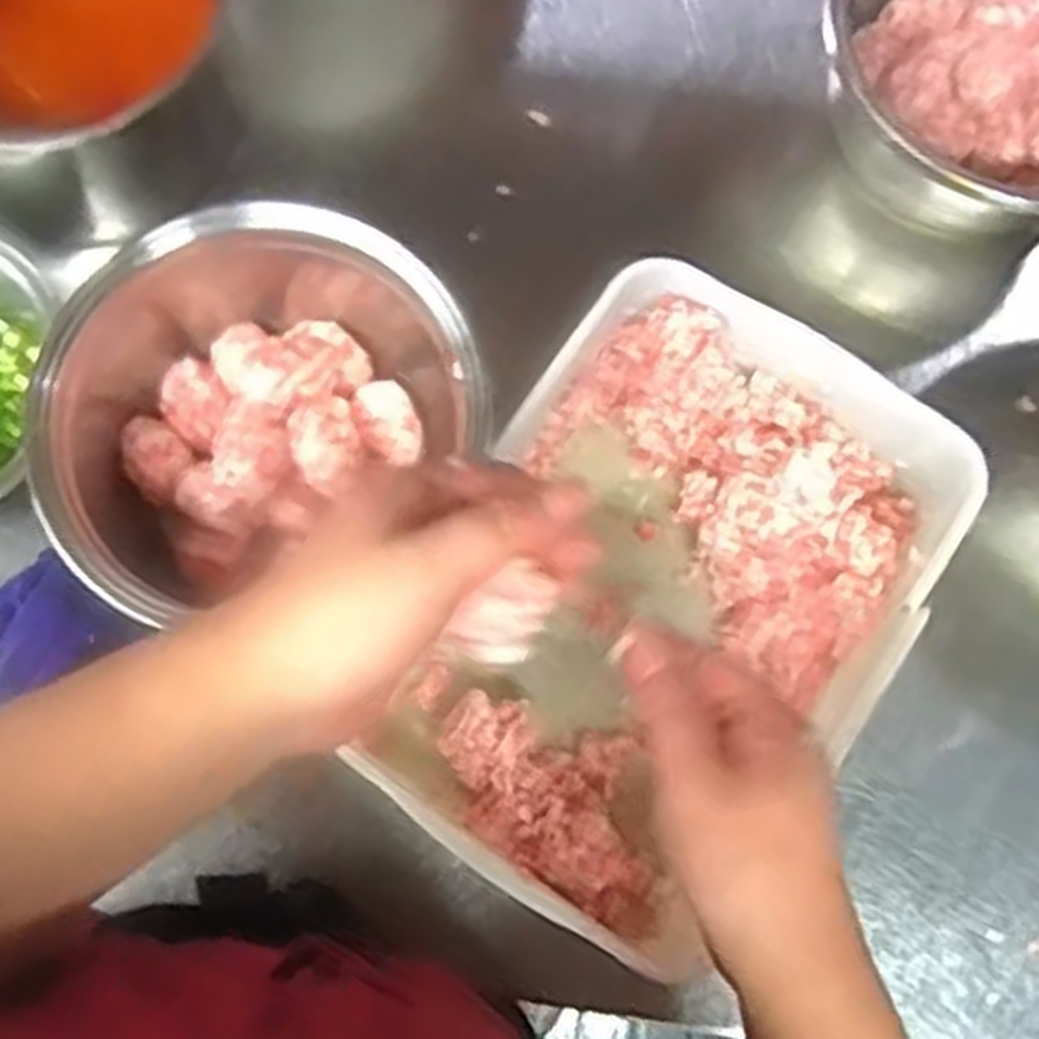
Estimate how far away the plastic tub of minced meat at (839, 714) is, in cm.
59.0
